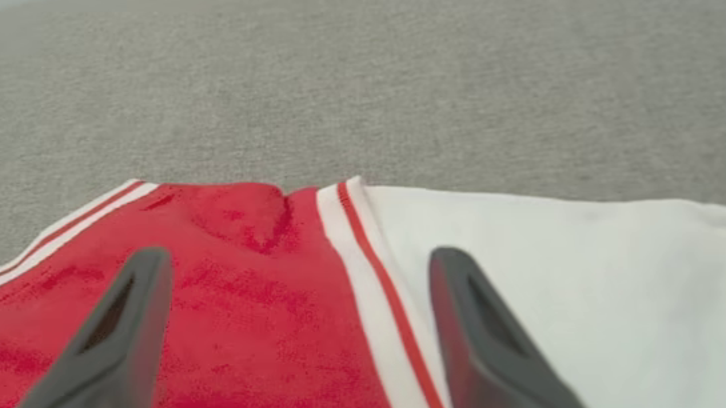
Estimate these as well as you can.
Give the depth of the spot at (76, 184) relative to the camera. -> approximately 26.1 cm
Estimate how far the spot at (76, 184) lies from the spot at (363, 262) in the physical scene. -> approximately 13.9 cm
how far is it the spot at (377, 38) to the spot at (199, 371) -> approximately 18.4 cm
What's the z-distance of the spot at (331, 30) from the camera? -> approximately 31.3 cm
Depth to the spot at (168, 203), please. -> approximately 22.0 cm
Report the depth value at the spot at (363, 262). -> approximately 19.4 cm
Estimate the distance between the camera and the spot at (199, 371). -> approximately 17.2 cm
